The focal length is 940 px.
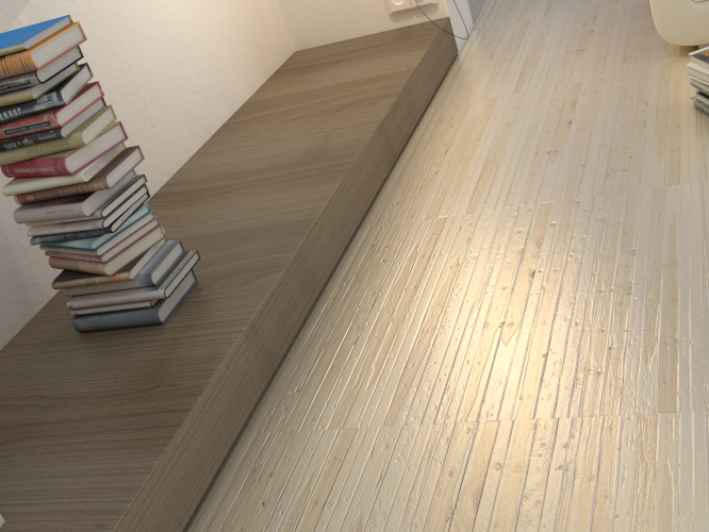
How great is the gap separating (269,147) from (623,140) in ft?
3.67

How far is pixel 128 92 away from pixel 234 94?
27.1 inches

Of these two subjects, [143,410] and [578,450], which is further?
[143,410]

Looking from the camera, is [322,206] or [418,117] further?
[418,117]

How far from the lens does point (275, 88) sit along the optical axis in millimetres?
3710

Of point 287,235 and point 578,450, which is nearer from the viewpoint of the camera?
point 578,450

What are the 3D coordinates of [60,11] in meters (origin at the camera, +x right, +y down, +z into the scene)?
(-0.84, -0.73, 2.72)

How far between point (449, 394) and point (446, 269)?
523 mm

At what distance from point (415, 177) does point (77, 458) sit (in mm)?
1491

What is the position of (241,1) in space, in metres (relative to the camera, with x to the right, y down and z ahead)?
(-0.45, -1.04, 3.74)

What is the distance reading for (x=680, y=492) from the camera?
150 centimetres

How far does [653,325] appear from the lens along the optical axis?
191cm

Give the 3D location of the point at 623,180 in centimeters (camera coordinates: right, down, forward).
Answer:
(71, -23, 250)

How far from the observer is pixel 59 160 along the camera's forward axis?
2.04m

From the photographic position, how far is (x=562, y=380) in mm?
1841

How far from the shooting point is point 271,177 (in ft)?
9.34

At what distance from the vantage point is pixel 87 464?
1.78 m

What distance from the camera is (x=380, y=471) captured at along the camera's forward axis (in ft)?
5.79

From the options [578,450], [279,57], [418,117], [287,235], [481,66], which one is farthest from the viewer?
[279,57]

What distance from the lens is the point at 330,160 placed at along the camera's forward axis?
2.82m

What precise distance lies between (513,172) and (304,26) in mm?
1668

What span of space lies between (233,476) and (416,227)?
1002 millimetres

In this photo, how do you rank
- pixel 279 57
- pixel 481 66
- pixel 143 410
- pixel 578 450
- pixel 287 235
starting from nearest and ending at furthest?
pixel 578 450 < pixel 143 410 < pixel 287 235 < pixel 481 66 < pixel 279 57
